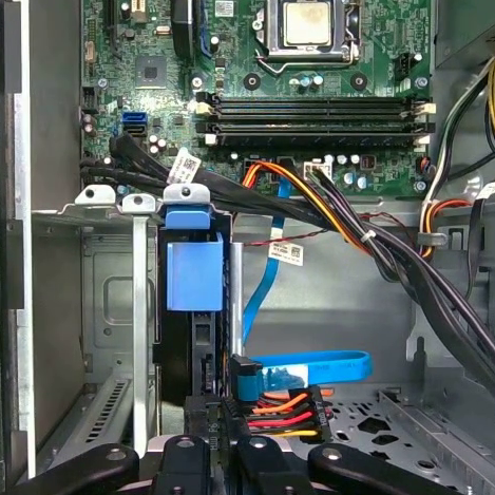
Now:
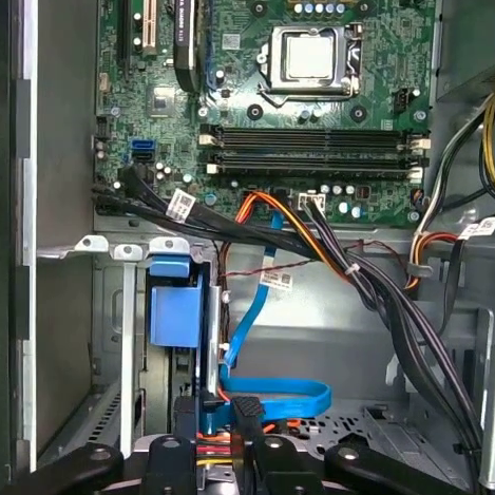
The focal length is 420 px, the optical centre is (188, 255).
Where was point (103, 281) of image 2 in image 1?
[93, 268]
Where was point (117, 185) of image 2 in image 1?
[108, 160]
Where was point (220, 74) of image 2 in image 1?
[215, 40]
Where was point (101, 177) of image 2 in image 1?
[90, 153]
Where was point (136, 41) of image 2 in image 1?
[124, 6]
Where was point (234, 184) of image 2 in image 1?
[234, 156]
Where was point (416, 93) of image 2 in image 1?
[418, 57]
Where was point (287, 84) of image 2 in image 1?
[285, 52]
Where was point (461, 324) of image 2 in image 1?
[475, 297]
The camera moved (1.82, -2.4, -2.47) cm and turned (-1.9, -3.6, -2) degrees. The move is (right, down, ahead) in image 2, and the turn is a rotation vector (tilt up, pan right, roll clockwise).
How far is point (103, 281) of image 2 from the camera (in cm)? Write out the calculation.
Same point in image 1: (93, 268)
Lens distortion: small
Without the rotation = (93, 268) rotated by (1.9, 3.6, 2) degrees = (120, 251)
Shift in y = 251 - 281 = -30 px
Pixels from centre = 251 - 255 = -4 px
Depth = (focal length · move down - pixels from centre · move ahead) / shift = (420 · (-2.4) - (-4) · (-2.47)) / (-30) = (-1008 - 9.88) / (-30) = -1017.88 / (-30) = 33.9 cm
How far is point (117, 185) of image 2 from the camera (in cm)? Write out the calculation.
Same point in image 1: (108, 160)
Lens distortion: small
Without the rotation = (108, 160) rotated by (1.9, 3.6, 2) degrees = (138, 144)
Shift in y = 144 - 185 = -41 px
Pixels from centre = 144 - 255 = -111 px
Depth = (focal length · move down - pixels from centre · move ahead) / shift = (420 · (-2.4) - (-111) · (-2.47)) / (-41) = (-1008 - 274.17) / (-41) = -1282.17 / (-41) = 31.3 cm
